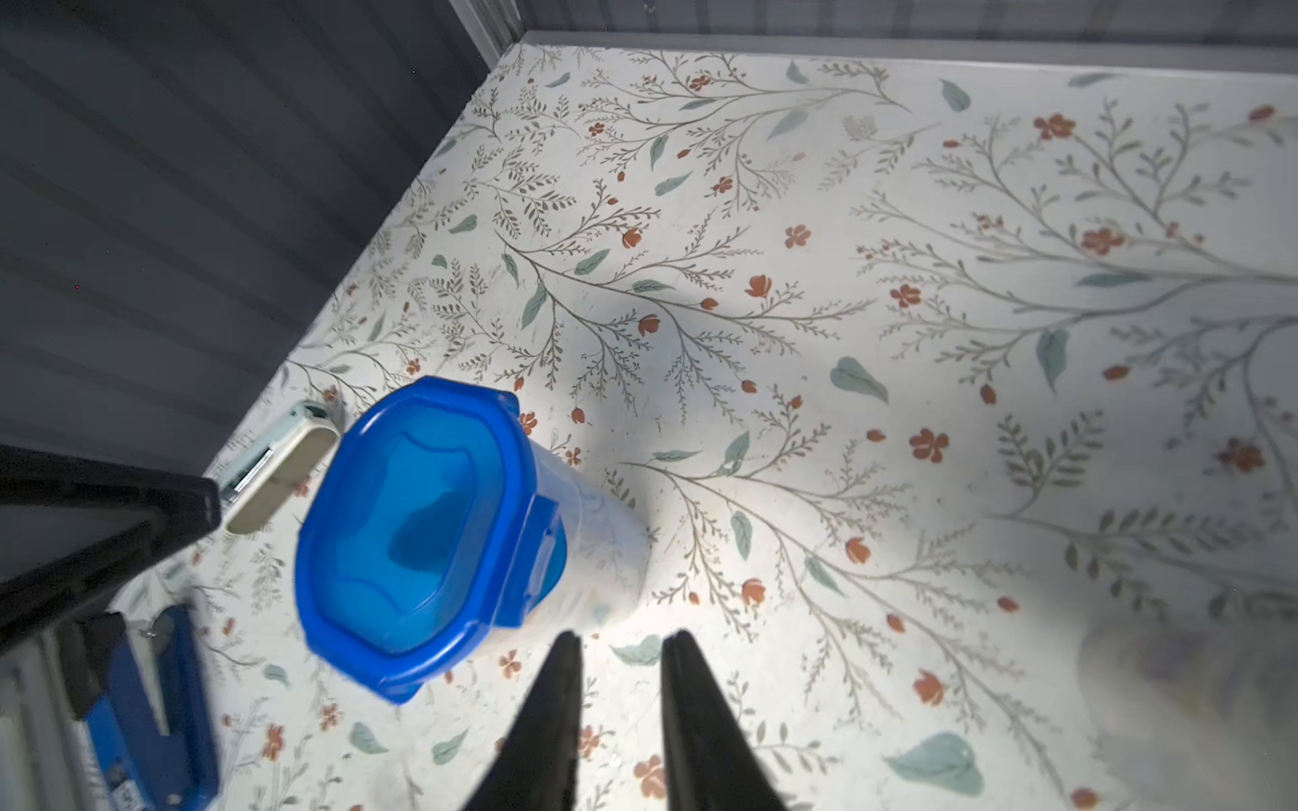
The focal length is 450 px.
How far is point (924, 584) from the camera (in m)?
0.208
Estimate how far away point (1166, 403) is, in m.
0.201
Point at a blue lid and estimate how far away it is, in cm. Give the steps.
Position in the image: (430, 536)
Edge pixels: (298, 611), (533, 458)
Apparent size = √((533 - 298)² + (611 - 458)²) = 280 px
Physical size ≈ 8.3 cm
Distance from the camera = focal length × physical size / apparent size = 450 × 8.3 / 280 = 13.3 cm
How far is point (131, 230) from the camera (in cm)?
37.5
